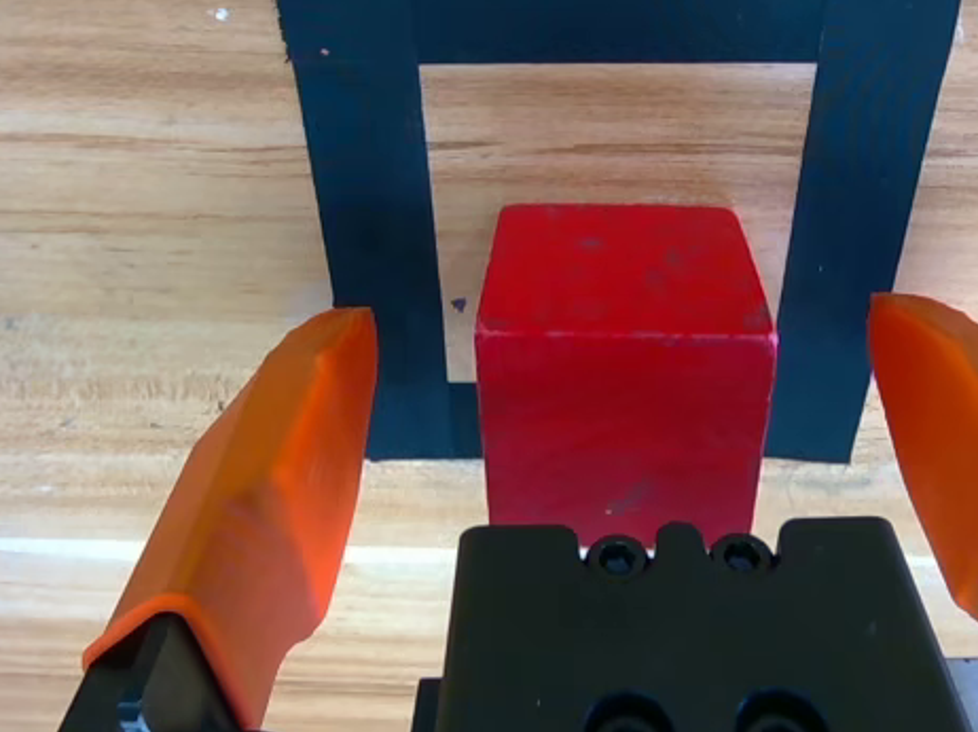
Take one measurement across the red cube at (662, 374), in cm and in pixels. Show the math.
Actual size ≈ 3.8 cm
Opposite edges: (476, 371), (772, 377)
Apparent size = √((772 - 476)² + (377 - 371)²) = 296 px
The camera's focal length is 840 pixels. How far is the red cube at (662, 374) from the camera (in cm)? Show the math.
Depth = focal length · actual size / apparent size = 840 · 3.8 / 296 = 10.8 cm
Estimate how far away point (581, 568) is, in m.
0.075
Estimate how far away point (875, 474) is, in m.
0.173
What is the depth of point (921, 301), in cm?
13.1
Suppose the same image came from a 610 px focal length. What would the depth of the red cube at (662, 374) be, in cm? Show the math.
Depth = focal length · actual size / apparent size = 610 · 3.8 / 296 = 7.8 cm
